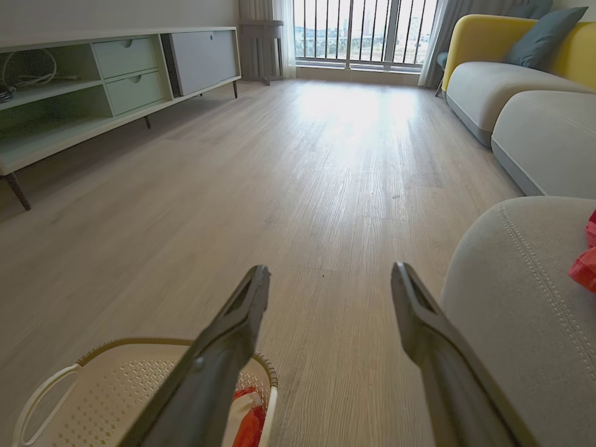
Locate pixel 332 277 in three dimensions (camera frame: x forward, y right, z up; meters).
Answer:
(0.811, 0.092, -0.143)

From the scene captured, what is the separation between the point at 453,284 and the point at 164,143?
65.03 inches

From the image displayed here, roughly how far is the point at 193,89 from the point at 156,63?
11.99 inches

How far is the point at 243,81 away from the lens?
11.110ft

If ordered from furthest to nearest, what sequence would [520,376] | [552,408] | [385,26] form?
[385,26] > [520,376] > [552,408]

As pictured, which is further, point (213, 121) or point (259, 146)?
point (213, 121)

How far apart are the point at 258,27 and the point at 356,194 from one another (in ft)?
8.69

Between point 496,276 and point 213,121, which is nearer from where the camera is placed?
point 496,276

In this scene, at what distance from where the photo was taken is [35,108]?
1.46 meters

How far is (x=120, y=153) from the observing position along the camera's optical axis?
162.5 cm

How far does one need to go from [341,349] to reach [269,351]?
0.480 feet

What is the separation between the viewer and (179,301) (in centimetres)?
76.7

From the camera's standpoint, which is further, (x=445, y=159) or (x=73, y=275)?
(x=445, y=159)

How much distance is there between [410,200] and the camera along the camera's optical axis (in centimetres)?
113.6

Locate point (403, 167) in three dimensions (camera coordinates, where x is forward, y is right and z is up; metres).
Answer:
(1.402, 0.493, 0.263)

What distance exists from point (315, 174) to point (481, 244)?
972 millimetres

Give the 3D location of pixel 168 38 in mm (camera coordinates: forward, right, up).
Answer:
(1673, -685, 984)

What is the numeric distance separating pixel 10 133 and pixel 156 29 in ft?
2.63

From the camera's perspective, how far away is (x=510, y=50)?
7.062 ft

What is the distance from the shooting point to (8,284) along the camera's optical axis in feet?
2.77

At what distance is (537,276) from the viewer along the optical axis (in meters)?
0.32

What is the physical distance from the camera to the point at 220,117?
7.137ft

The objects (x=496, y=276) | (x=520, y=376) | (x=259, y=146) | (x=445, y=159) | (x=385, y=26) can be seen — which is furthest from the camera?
(x=385, y=26)
